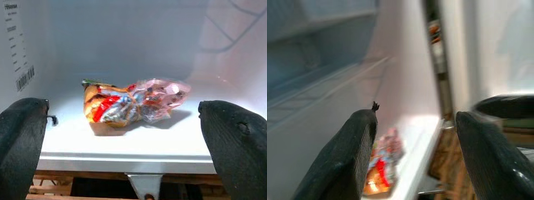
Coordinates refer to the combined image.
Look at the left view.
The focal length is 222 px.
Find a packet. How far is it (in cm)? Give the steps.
Position in the image: (133, 101)
Opposite edges: (83, 103), (182, 102)
Apparent size = √((182 - 83)² + (103 - 102)²) = 99 px
Physical size ≈ 14.1 cm
Distance from the camera = focal length · physical size / apparent size = 222 · 14.1 / 99 = 31.6 cm
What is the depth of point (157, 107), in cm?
30.2
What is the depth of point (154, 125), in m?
0.286
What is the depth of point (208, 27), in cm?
38.8
